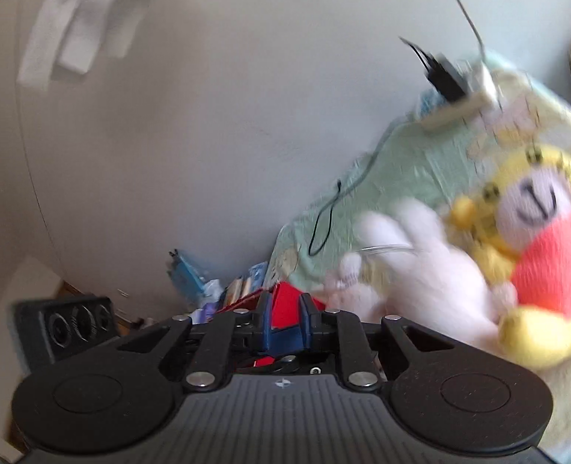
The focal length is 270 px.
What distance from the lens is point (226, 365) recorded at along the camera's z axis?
62mm

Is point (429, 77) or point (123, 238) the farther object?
point (123, 238)

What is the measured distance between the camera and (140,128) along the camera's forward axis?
689 mm

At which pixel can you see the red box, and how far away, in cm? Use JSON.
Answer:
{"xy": [284, 306], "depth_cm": 30.8}

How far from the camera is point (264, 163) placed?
71.0cm

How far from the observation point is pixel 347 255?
33.3 cm

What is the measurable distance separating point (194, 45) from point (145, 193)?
1.855 ft

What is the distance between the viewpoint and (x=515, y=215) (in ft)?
0.46

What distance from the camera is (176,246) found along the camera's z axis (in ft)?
3.53

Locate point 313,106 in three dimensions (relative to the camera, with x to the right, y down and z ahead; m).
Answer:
(0.064, -0.281, 0.570)

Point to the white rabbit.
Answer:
(432, 273)

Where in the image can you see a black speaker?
[64,324]

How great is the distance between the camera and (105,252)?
1310 mm

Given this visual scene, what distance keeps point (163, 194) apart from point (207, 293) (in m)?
0.45

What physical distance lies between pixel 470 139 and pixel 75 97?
104.3 cm

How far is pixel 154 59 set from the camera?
1.724 ft

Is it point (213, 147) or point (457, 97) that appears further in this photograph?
point (213, 147)

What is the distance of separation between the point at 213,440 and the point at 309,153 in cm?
67.1

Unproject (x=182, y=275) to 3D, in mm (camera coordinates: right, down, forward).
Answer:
(-441, 186, 1116)

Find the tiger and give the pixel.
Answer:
(525, 221)

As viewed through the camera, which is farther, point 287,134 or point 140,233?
point 140,233
